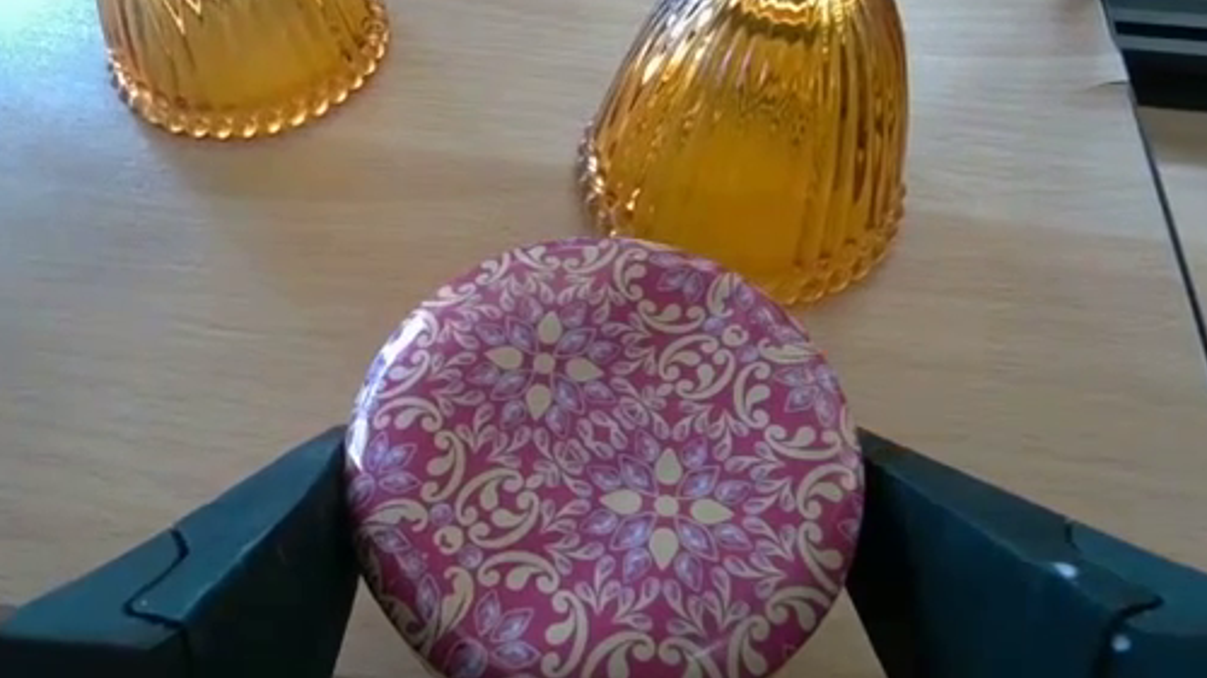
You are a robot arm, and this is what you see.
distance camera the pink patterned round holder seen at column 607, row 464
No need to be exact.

I'd say 3 in.

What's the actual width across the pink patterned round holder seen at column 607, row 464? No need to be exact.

Around 2 in across.

